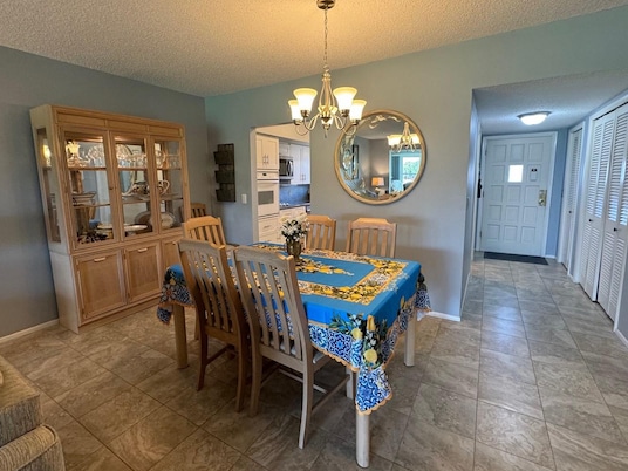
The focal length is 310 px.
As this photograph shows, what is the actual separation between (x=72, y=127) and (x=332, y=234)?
242cm

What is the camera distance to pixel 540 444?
5.56 ft

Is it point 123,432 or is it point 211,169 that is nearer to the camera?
point 123,432

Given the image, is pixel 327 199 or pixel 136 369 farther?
pixel 327 199

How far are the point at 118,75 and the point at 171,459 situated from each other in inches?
139

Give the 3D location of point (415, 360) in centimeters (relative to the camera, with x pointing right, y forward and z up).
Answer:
(77, 243, -94)

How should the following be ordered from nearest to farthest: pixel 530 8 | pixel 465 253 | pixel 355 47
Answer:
pixel 530 8 < pixel 355 47 < pixel 465 253

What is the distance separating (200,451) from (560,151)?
594 centimetres

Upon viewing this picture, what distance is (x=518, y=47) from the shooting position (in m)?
2.41

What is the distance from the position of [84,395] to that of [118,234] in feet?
4.86

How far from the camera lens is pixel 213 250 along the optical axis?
5.50 ft

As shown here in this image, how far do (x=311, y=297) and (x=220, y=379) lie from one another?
1103 millimetres

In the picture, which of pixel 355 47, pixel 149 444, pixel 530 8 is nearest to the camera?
pixel 149 444

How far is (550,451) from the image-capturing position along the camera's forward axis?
1.65 meters

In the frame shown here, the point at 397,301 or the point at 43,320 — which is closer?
the point at 397,301

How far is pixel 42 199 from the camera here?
2.78 metres

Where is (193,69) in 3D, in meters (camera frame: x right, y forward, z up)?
(-1.25, 3.12, 1.73)

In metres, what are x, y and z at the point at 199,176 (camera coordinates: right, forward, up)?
(-1.60, 4.28, 0.84)

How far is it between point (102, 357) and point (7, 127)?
6.86 feet

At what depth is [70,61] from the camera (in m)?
2.81

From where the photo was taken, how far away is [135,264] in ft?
10.5

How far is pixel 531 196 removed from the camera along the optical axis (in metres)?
5.16

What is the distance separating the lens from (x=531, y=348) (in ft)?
8.40
